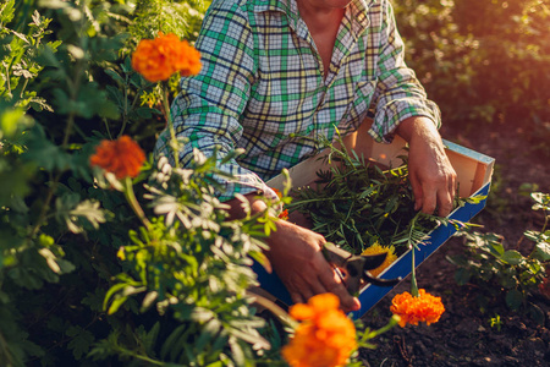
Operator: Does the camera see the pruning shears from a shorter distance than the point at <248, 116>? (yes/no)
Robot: Yes.
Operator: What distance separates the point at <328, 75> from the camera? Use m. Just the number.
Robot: 1.57
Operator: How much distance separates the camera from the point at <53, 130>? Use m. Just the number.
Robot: 1.63
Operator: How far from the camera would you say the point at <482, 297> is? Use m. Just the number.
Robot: 1.63
